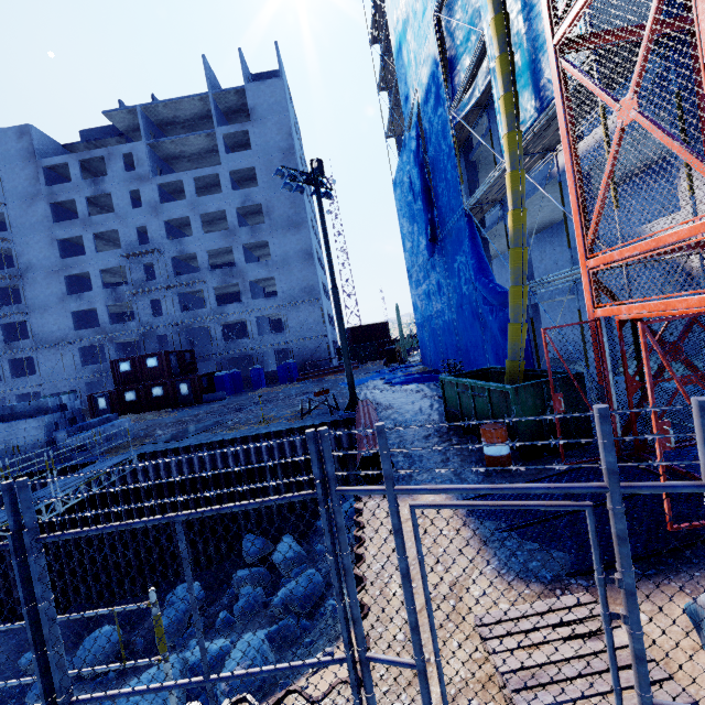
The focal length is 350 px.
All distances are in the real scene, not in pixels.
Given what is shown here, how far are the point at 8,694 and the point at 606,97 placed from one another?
79.0ft

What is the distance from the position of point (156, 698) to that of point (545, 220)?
2152 cm

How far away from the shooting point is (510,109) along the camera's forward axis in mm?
9172

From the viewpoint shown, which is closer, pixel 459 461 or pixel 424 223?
pixel 459 461

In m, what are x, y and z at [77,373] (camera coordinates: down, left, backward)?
(2.39, 30.58, -39.22)

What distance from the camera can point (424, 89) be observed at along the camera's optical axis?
57.2 ft

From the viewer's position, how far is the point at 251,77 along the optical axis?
137 ft

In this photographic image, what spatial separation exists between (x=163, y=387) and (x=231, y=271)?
14.6 metres

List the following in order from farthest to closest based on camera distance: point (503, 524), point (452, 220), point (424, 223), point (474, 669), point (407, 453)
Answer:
1. point (424, 223)
2. point (452, 220)
3. point (407, 453)
4. point (503, 524)
5. point (474, 669)

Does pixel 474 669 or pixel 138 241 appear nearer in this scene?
pixel 474 669

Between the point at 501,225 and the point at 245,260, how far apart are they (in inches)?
1150

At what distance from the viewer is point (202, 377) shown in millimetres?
32375

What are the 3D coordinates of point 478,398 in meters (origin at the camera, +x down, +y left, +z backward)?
(1.19, -3.29, -9.20)

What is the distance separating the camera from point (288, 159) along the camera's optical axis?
3825cm

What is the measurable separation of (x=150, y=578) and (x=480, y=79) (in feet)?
79.1

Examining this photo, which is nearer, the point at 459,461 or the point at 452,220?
the point at 459,461

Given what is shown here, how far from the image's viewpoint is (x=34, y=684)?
1202cm

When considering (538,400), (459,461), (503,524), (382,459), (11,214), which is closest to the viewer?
(382,459)

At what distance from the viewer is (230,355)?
39.0 meters

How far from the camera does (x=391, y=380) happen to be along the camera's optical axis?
80.6 ft

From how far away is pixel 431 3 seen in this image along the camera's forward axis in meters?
14.6

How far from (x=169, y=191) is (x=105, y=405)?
84.6ft

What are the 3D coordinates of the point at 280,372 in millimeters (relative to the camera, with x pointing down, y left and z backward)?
(2063, 7305, -35688)
